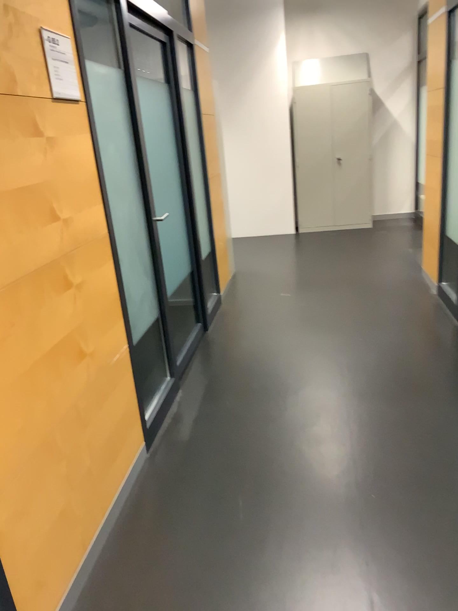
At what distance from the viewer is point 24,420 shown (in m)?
1.43

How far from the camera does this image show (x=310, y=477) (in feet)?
7.07

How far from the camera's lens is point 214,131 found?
14.5 feet

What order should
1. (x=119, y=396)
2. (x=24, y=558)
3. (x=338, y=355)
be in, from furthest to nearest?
(x=338, y=355) → (x=119, y=396) → (x=24, y=558)

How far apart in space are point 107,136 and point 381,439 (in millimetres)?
1840

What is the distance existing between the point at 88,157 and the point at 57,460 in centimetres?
111

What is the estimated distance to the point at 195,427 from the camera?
2.62 metres

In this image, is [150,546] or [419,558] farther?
[150,546]

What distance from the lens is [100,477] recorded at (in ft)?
6.36

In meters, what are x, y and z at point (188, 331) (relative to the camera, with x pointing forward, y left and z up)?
(3.44, 0.27, -0.22)

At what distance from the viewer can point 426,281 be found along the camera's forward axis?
441 centimetres

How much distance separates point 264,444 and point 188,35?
10.3 feet

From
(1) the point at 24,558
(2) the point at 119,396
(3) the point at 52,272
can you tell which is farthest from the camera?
(2) the point at 119,396

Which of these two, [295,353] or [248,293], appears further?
[248,293]

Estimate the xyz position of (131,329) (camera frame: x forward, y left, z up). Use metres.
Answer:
(2.30, 0.44, -0.14)

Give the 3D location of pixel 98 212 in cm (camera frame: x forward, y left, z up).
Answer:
(201, 52, 34)

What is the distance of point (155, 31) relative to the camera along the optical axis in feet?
10.4

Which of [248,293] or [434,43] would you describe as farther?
[248,293]

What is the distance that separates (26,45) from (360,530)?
195cm

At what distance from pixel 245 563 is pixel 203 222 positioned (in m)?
2.88

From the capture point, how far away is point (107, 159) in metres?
2.15

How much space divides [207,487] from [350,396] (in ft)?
3.27

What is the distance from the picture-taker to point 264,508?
6.56ft
